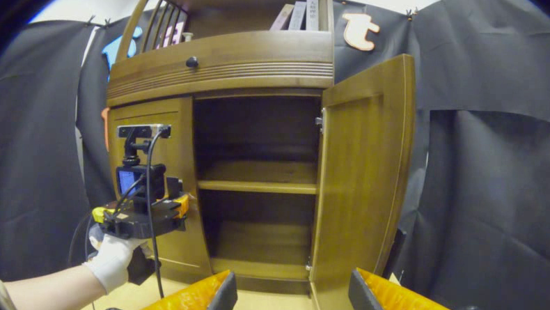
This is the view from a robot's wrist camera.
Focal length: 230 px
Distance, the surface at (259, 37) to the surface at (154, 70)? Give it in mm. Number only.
258
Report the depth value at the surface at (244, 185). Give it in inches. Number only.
19.6
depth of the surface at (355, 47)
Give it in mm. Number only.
947
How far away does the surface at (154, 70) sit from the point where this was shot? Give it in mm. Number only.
446
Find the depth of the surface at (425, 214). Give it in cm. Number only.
87.1
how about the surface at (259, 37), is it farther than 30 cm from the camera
yes
